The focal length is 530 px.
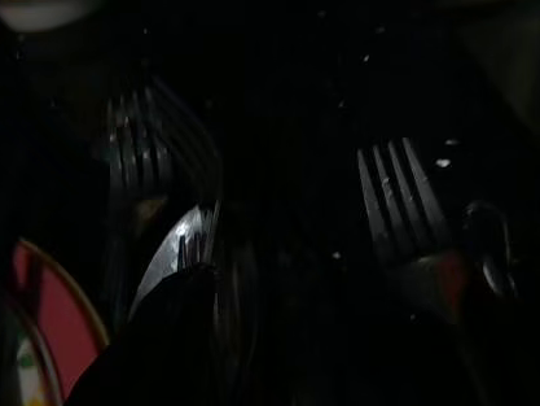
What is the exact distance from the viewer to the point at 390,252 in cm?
16.7

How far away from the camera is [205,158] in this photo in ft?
0.625

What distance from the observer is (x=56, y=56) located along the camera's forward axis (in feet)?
0.977

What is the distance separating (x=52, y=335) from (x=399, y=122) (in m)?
0.147

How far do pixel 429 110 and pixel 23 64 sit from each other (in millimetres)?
220

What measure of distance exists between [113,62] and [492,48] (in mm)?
219

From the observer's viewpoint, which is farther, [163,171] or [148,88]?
[148,88]

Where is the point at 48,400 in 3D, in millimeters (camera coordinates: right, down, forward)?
(-54, 49, 139)

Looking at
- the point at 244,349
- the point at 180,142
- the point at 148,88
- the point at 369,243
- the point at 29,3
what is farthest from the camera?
the point at 29,3

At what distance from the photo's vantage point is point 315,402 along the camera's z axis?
0.439 feet

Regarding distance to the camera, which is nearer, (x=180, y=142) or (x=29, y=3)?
(x=180, y=142)

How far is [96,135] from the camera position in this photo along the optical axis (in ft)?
0.778

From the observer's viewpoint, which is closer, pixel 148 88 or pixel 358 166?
pixel 358 166

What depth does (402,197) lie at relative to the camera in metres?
0.179

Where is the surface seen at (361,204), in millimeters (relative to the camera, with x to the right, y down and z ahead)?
(33, 1, 184)

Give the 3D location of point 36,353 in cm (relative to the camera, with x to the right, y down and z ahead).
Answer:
(-6.1, 3.9, 14.7)

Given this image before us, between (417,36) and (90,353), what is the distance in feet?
0.678

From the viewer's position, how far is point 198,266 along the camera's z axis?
0.368ft

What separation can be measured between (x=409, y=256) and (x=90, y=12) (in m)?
0.256

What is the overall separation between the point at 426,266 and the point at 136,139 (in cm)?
12.4

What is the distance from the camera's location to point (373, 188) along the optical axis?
18.3 cm

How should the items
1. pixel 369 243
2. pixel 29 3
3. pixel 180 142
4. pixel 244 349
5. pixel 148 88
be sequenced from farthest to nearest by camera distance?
pixel 29 3, pixel 148 88, pixel 180 142, pixel 369 243, pixel 244 349

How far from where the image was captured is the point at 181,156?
0.198m
